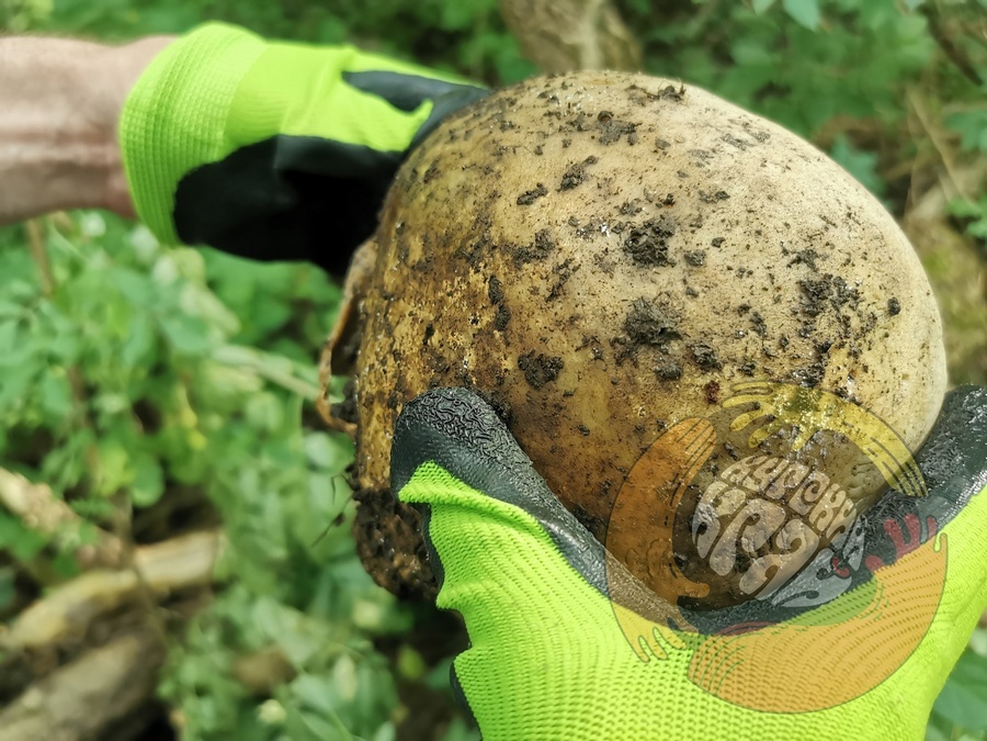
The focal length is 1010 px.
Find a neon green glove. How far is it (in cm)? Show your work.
Position in the image: (274, 142)
Edge pixels: (123, 155), (485, 92)
Size in the image = sqrt((485 - 123)^2 + (155 - 92)^2) = 367 px
Physical size: about 12.0 cm
Distance from the camera = focal length * physical size / size in the image = 1010 * 12.0 / 367 = 33.0 cm
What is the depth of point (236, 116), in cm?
31.6
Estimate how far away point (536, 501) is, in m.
0.233
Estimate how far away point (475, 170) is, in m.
0.260
